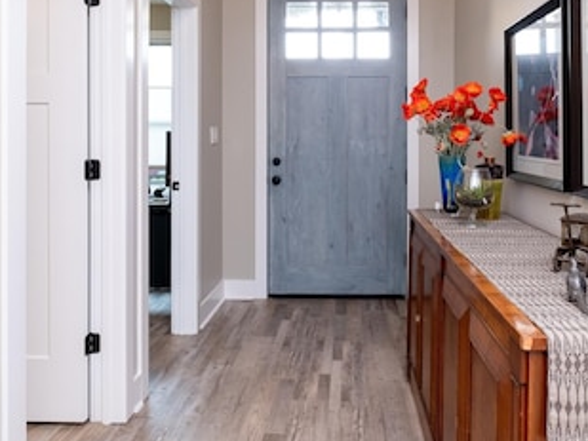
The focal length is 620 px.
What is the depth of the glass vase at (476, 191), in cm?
246.9
